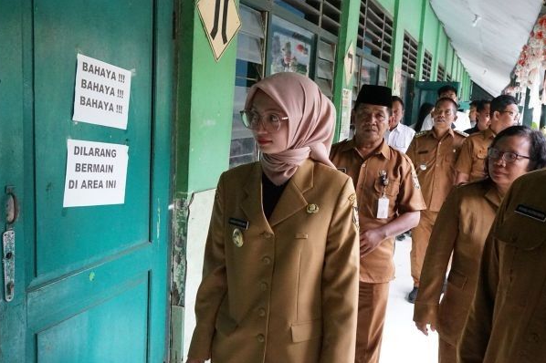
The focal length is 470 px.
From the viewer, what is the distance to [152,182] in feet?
7.30

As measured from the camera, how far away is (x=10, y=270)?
1.53 meters

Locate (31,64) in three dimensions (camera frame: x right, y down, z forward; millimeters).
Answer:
(-771, -376, 1567)

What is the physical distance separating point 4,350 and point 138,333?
75 centimetres

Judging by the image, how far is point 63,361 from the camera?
1.79 metres

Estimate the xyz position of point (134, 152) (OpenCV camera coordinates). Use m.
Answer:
(-0.59, -0.12, 2.07)

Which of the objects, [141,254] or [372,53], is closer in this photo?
[141,254]

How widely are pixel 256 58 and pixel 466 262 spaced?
1.88 metres

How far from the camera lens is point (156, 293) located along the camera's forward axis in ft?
7.73

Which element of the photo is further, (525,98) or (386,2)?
(525,98)

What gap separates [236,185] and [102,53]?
759 mm

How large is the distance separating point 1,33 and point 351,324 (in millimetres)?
1395

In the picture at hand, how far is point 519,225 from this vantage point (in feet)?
3.88

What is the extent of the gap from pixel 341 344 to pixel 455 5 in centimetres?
872

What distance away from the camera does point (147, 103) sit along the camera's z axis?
2135 mm

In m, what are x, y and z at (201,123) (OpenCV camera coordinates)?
(-0.36, -0.30, 2.44)

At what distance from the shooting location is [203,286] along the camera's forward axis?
5.47ft

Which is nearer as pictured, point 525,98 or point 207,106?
point 207,106

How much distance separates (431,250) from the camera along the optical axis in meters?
2.10

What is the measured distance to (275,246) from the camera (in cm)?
153

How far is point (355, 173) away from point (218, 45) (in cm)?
105

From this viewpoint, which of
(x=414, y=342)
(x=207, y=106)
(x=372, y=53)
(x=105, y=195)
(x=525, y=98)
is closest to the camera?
(x=105, y=195)

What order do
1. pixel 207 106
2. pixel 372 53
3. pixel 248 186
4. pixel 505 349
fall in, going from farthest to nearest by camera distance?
1. pixel 372 53
2. pixel 207 106
3. pixel 248 186
4. pixel 505 349
